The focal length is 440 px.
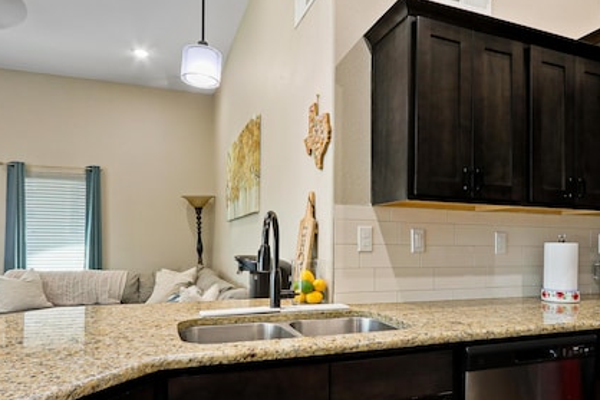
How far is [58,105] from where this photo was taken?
5.90 m

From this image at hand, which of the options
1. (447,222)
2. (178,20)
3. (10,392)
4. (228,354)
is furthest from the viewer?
(178,20)

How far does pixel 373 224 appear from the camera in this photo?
213cm

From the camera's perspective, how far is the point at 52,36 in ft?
16.0

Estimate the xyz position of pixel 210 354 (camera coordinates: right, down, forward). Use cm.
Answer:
(-24, 42, 116)

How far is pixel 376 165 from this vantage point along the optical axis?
2079 mm

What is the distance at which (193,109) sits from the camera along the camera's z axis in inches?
253

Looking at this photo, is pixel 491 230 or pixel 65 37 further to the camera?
pixel 65 37

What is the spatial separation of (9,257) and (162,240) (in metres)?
1.74

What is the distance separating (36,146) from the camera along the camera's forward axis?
576 cm

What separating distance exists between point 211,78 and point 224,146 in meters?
2.44

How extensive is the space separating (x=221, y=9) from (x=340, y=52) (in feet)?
8.61

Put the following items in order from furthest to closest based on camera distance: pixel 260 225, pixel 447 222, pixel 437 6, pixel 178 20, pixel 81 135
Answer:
pixel 81 135 > pixel 178 20 > pixel 260 225 > pixel 447 222 > pixel 437 6

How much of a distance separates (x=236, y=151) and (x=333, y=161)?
2.65 m

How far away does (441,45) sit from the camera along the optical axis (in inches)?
74.0

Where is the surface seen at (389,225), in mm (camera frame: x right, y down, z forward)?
(451, 133, 2152)

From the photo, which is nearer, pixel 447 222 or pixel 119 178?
pixel 447 222

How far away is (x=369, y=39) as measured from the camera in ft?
7.09

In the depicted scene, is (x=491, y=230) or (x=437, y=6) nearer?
(x=437, y=6)

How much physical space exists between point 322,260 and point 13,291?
3.77m

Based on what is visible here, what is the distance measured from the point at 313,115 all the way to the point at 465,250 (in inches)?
42.9

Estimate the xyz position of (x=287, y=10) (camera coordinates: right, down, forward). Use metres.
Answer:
(-0.07, -1.23, 3.00)

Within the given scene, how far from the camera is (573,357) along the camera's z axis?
1.56 m
